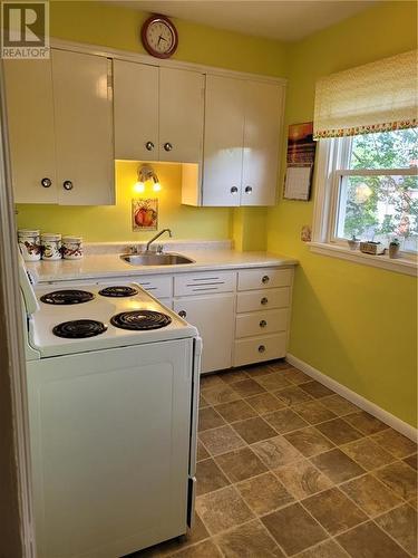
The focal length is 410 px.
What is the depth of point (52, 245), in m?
2.89
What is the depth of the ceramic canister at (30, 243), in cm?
280.5
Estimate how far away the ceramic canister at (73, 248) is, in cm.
296.1
